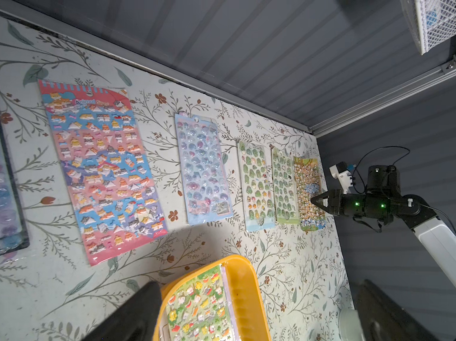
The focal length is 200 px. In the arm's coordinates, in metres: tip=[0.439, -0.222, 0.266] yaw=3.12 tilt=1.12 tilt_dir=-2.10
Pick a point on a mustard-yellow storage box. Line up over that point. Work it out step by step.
Mustard-yellow storage box: at (247, 296)
Going straight down, the gripper lands at: (119, 282)
Offset right in the image ≈ 0.178 m
Offset up in the image ≈ -0.021 m
Image right, in the arm's axes = (cos(yaw), sin(yaw)) = (cos(3.12), sin(3.12)) = (-1.000, 0.022)
Image up, in the arm's axes = (-sin(yaw), cos(yaw)) = (-0.022, -1.000)
Move = offset right × image right + offset up × image up = 0.178 × (-1.000, 0.022) + (-0.021) × (-0.022, -1.000) = (-0.178, 0.025) m
New position = tip + move = (0.439, -0.222) + (-0.178, 0.025) = (0.261, -0.197) m
Distance to move = √((-0.178)² + 0.025²) = 0.180 m
Lined up before the move (within 0.02 m)? 0.180 ≥ 0.02, so no
